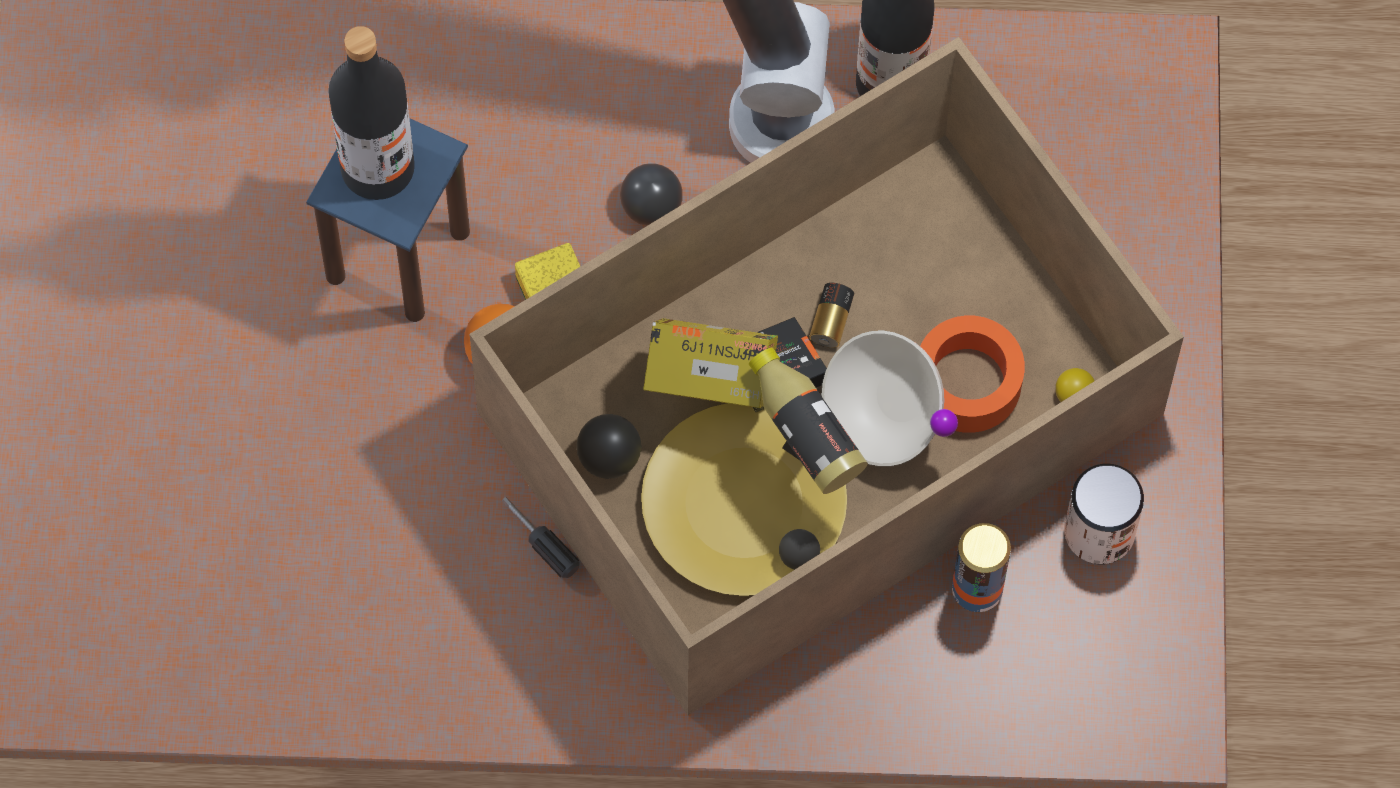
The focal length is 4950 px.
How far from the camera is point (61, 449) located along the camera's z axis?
5.183m

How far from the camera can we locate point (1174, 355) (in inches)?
198.28

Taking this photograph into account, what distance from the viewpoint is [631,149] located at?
5310 mm

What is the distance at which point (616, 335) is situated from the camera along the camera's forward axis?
5226mm

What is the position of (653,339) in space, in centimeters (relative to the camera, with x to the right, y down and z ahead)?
(-4.8, -5.6, 508.6)

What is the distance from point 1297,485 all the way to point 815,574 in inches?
49.54

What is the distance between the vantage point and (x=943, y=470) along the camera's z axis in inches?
203.80

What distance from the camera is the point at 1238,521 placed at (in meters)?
6.005

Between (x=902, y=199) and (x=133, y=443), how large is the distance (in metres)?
0.856

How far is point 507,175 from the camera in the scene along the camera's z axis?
5298 millimetres

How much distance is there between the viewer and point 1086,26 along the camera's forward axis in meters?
5.365

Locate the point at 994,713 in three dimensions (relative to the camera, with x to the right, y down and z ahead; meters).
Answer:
(0.302, 0.328, 5.084)

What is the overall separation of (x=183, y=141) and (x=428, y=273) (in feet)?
1.005

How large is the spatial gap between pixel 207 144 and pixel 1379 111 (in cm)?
164.5
